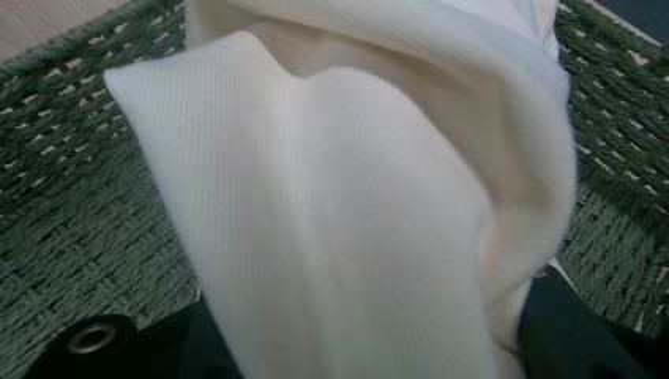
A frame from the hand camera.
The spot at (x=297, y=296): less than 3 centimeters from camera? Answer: No.
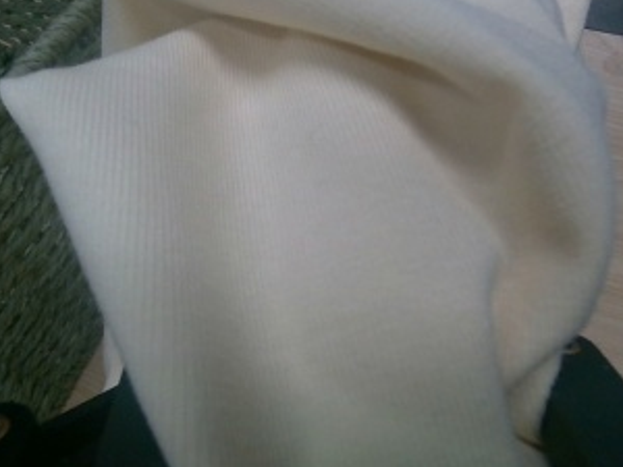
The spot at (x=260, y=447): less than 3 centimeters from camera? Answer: No.
